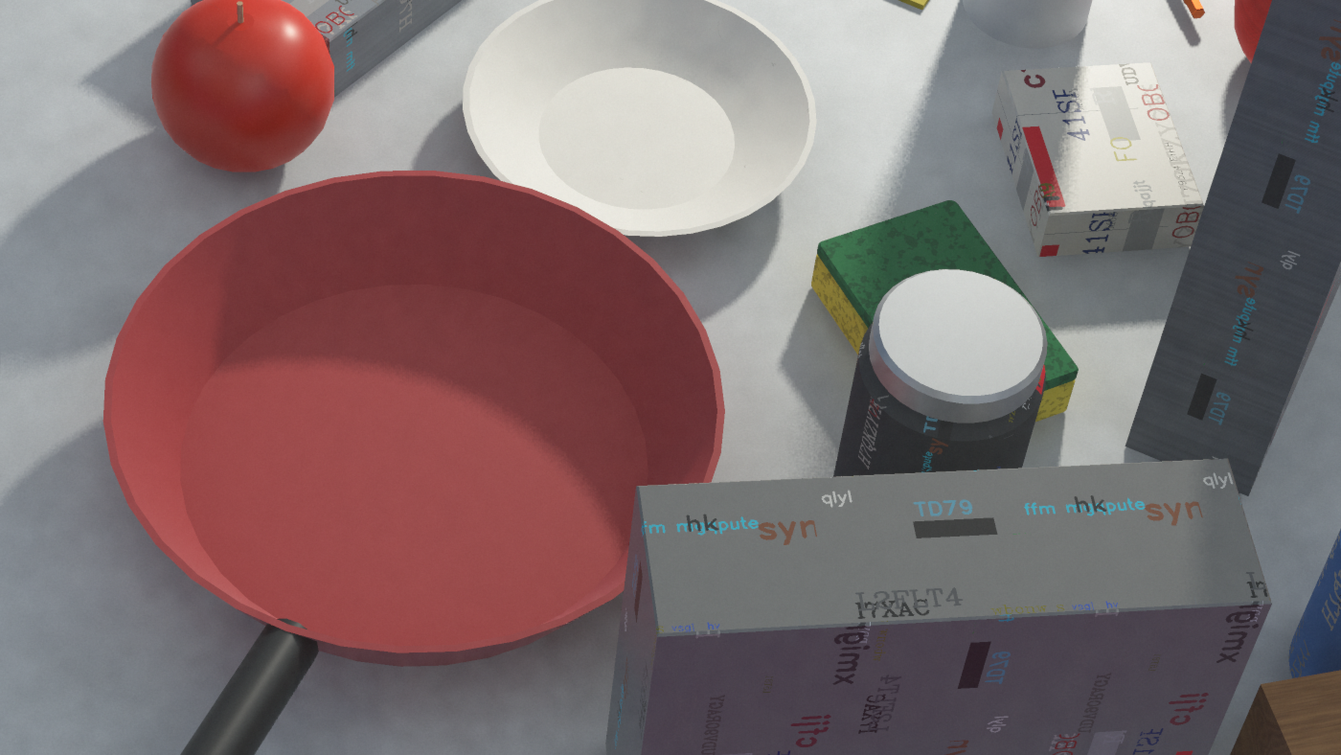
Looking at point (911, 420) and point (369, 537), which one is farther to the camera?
point (369, 537)

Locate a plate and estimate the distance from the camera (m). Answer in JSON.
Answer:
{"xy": [641, 110], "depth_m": 1.279}

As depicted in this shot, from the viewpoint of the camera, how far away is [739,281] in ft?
4.02

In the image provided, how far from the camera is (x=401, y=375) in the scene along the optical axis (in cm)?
117.2

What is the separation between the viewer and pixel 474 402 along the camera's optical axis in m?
1.17

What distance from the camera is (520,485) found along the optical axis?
1.14m

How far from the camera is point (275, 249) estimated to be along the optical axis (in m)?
1.18

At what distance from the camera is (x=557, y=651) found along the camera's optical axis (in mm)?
1097

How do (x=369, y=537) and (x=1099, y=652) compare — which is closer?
(x=1099, y=652)

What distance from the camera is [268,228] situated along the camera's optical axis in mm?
1173

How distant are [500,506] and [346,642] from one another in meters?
0.12

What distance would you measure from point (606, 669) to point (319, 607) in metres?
0.11

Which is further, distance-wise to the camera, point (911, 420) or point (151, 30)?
point (151, 30)

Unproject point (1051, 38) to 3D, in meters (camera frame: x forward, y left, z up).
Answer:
(1.328, -0.176, 0.157)

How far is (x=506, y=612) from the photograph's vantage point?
1102mm

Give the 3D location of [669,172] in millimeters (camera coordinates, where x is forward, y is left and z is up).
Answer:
(1256, 1, 90)

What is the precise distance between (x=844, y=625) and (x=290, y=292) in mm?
359

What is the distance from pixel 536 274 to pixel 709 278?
7.8cm
